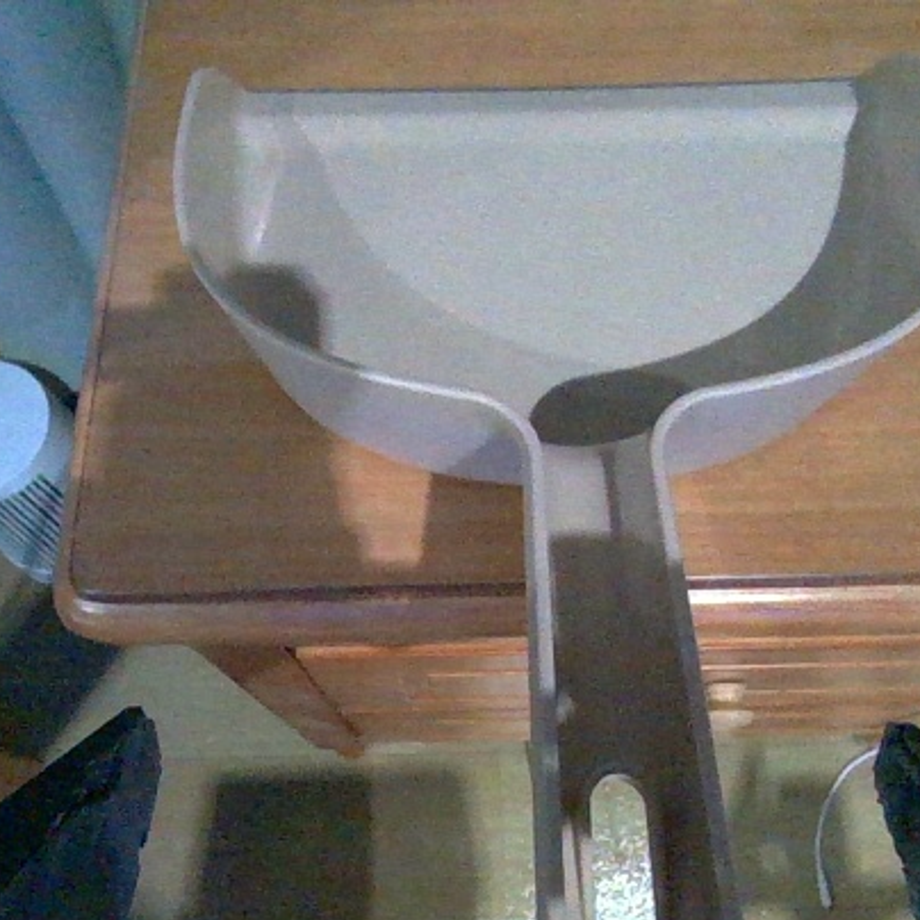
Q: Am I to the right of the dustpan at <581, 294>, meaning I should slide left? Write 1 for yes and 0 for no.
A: 0
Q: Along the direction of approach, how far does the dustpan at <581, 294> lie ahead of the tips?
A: 0.216 m
